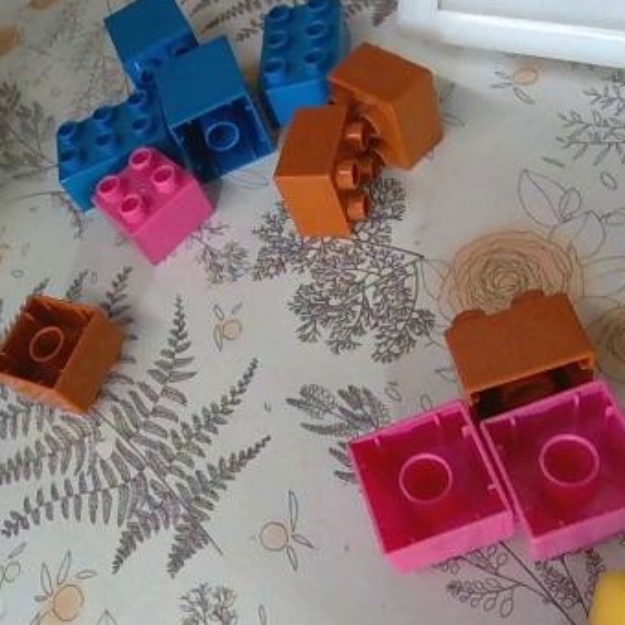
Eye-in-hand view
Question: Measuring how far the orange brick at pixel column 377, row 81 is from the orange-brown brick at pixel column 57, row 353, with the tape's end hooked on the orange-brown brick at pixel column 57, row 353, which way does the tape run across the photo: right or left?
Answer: right

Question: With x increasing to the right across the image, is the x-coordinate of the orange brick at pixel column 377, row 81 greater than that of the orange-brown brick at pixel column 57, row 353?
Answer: yes

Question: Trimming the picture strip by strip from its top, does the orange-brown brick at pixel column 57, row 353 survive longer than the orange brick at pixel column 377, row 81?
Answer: yes

